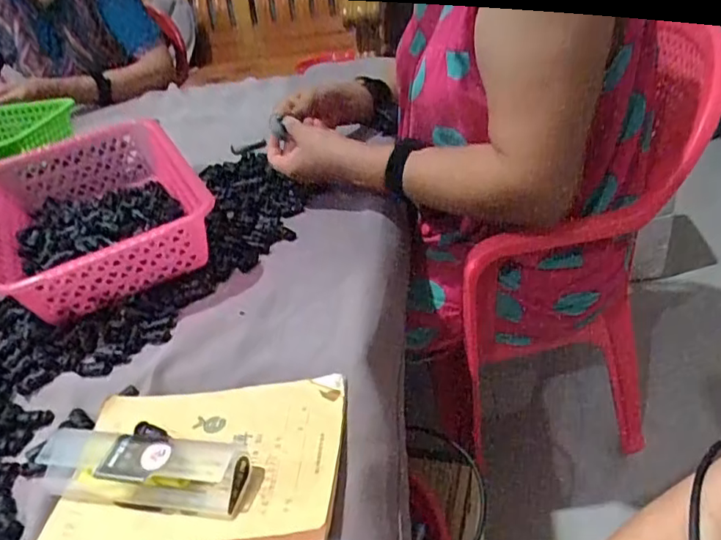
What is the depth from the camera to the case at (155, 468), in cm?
41.8
